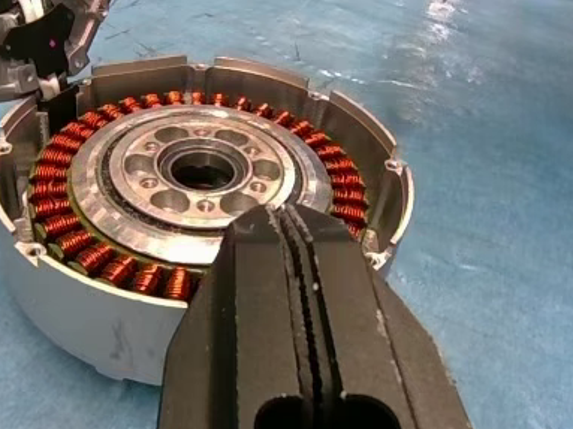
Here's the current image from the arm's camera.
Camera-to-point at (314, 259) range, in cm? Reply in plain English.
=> It's about 7.7 centimetres away.
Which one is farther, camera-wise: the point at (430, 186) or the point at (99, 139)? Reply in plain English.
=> The point at (430, 186) is the more distant one.
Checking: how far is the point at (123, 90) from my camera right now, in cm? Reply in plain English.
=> I'd say 16.2 centimetres.
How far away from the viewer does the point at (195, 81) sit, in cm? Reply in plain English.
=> 17.1 centimetres or so.
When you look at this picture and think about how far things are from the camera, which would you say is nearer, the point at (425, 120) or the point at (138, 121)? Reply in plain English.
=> The point at (138, 121), by the look of it.
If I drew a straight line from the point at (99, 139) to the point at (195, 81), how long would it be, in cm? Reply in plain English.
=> Roughly 4.1 centimetres in a straight line.
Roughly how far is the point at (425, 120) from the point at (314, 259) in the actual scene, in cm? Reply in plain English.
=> About 16.6 centimetres, straight-line.
